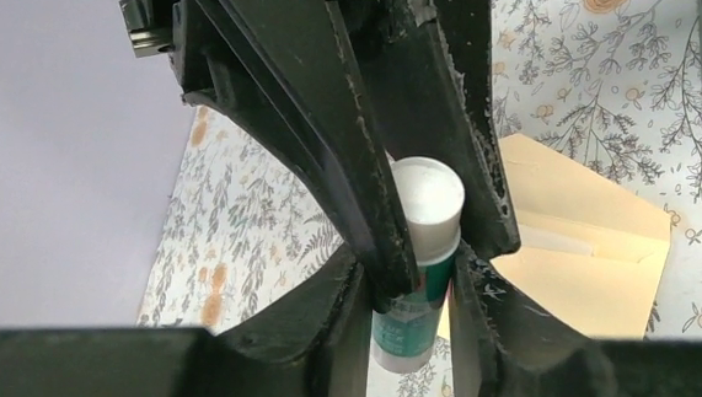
Query: How far is the spot at (x=140, y=79) from me, looking through this camera?
Result: about 79.9 cm
Query: Of the two, the spot at (x=578, y=194) and the spot at (x=395, y=220), which one is farther back?
Result: the spot at (x=578, y=194)
Query: depth of the spot at (x=605, y=149)
Result: about 35.2 cm
